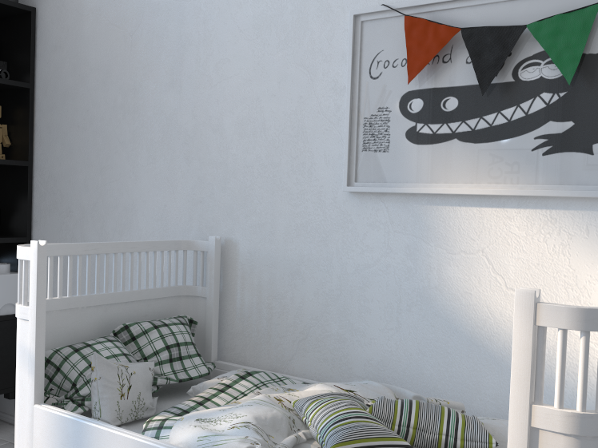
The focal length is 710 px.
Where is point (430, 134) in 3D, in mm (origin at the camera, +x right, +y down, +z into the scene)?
(333, -227, 1806)

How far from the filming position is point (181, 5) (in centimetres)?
234

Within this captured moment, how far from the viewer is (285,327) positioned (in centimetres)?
210

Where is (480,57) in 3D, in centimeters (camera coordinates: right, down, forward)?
(44, -40, 171)

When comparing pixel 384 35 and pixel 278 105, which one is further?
pixel 278 105

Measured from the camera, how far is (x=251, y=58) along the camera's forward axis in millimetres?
2167

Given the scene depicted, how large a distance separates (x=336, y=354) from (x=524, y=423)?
101 centimetres

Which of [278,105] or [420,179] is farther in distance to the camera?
[278,105]

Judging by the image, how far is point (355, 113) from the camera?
1931mm

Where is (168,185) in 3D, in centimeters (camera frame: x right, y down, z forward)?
(-44, -13, 237)

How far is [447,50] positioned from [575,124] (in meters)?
0.37

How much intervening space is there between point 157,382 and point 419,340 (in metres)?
0.71

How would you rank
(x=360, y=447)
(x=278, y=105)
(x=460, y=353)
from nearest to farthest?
1. (x=360, y=447)
2. (x=460, y=353)
3. (x=278, y=105)

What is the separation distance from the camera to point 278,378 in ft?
6.10

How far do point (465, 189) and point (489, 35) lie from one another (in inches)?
14.5

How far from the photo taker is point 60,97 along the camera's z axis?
106 inches

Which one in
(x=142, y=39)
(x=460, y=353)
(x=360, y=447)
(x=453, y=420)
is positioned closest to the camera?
(x=360, y=447)

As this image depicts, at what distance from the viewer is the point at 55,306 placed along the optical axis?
1.86 m

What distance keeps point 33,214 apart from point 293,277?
1287 mm

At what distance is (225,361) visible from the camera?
2.23m

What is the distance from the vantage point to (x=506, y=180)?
169 centimetres

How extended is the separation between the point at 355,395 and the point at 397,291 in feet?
1.44

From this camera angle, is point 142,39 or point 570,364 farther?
point 142,39
